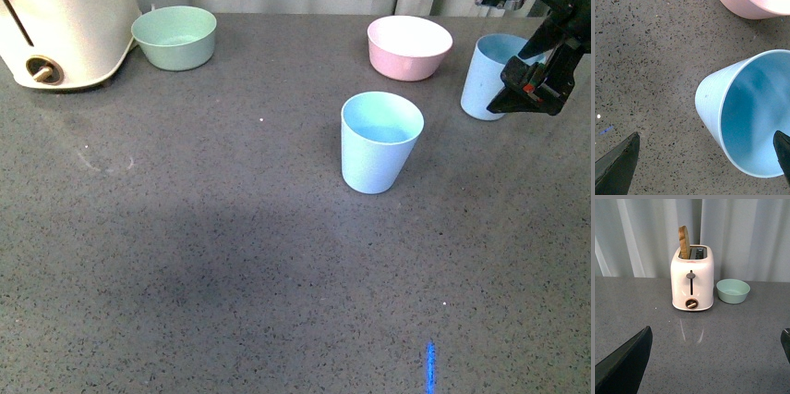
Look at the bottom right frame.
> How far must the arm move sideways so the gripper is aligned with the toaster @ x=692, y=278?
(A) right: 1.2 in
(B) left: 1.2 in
(B)
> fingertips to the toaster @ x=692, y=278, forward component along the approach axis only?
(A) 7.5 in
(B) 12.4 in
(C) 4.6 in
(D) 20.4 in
(B)
